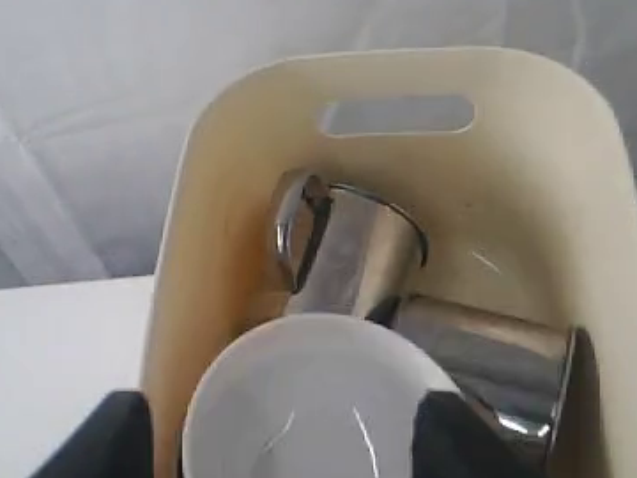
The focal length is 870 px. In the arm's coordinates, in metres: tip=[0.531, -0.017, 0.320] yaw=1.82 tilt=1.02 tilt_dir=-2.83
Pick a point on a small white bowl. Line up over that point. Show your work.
Small white bowl: pixel (310, 455)
Where the gripper would land: below the picture
Gap right in the picture ~ -0.006 m
Gap up in the picture ~ 0.079 m
Picture right, in the arm's axes = (cos(yaw), sin(yaw)) = (cos(1.82), sin(1.82)) = (-0.247, 0.969)
Picture up, in the arm's axes = (-sin(yaw), cos(yaw)) = (-0.969, -0.247)
Move = gap right * picture right + gap up * picture up = -0.006 * (-0.247, 0.969) + 0.079 * (-0.969, -0.247) = (-0.075, -0.025) m
Goal = tip + move = (0.531, -0.017) + (-0.075, -0.025) = (0.456, -0.042) m
Length of the move = sqrt((-0.075)**2 + (-0.025)**2) = 0.079 m
Lined up before the move (within 0.02 m)? 0.079 >= 0.02, so no
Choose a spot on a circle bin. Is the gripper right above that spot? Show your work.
Circle bin: pixel (223, 190)
Where the gripper would land: below the picture
Gap right in the picture ~ -0.041 m
Gap up in the picture ~ 0.199 m
Picture right, in the arm's axes = (cos(yaw), sin(yaw)) = (cos(1.82), sin(1.82)) = (-0.247, 0.969)
Picture up, in the arm's axes = (-sin(yaw), cos(yaw)) = (-0.969, -0.247)
Move = gap right * picture right + gap up * picture up = -0.041 * (-0.247, 0.969) + 0.199 * (-0.969, -0.247) = (-0.183, -0.089) m
Goal = tip + move = (0.531, -0.017) + (-0.183, -0.089) = (0.348, -0.106) m
Length of the move = sqrt((-0.183)**2 + (-0.089)**2) = 0.203 m
Lined up (within 0.02 m)? 0.203 >= 0.02, so no
